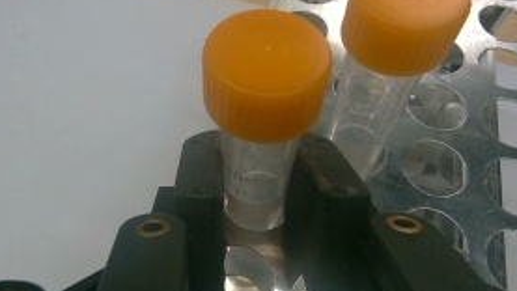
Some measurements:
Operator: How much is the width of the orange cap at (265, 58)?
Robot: The real-world width of the orange cap at (265, 58) is close to 18 mm.
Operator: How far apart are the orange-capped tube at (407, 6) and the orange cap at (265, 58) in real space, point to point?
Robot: The Euclidean distance from the orange-capped tube at (407, 6) to the orange cap at (265, 58) measures 30 mm.
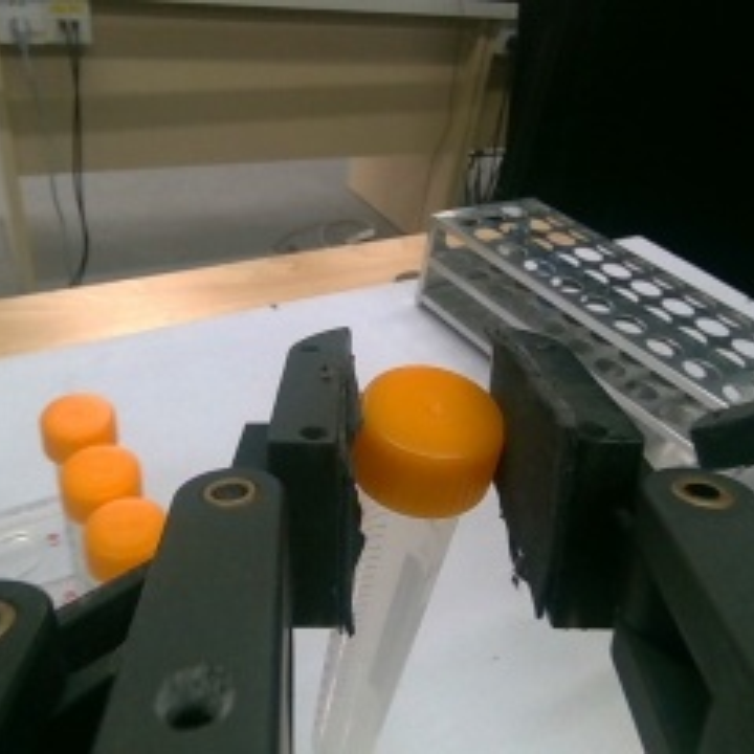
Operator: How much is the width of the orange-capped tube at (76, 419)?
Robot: The real-world width of the orange-capped tube at (76, 419) is close to 20 mm.
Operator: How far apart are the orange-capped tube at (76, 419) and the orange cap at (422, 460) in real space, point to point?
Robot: The Euclidean distance from the orange-capped tube at (76, 419) to the orange cap at (422, 460) measures 137 mm.
